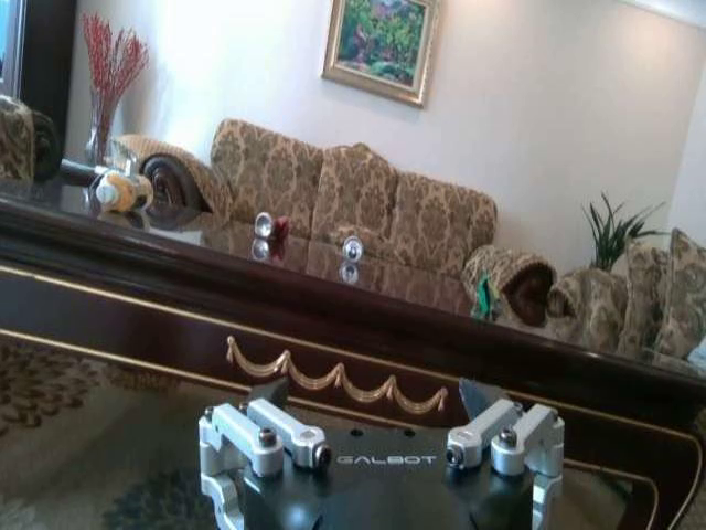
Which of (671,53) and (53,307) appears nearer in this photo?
(53,307)

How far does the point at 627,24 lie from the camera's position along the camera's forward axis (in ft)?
9.235

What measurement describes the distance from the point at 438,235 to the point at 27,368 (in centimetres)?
218.1

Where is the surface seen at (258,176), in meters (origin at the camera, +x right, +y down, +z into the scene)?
(-0.666, -0.467, 2.424)

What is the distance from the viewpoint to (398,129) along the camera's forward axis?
2.801 metres

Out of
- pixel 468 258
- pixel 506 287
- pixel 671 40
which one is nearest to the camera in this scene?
pixel 506 287

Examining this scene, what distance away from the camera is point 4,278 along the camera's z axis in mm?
673

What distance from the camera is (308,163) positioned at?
248.7cm

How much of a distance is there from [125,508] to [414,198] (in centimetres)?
209.5

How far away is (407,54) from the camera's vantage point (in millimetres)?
2748

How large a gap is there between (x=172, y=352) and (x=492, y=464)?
71.5cm

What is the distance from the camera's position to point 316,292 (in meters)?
0.683

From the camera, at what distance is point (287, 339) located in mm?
716

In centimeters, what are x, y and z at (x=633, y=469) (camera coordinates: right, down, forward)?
(62.8, 34.4, 79.6)

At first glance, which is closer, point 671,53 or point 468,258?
point 468,258

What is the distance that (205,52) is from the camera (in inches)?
104.79

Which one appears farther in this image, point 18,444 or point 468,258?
point 468,258

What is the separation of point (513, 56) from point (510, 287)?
1.631 meters

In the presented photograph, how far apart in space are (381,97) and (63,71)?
2289mm

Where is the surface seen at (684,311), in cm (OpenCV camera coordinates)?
(136.0, 14.0, 146.3)

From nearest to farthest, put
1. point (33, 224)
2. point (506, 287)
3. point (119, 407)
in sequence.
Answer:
point (33, 224) → point (119, 407) → point (506, 287)

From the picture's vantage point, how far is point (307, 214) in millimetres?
2450

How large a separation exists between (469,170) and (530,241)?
0.667 m
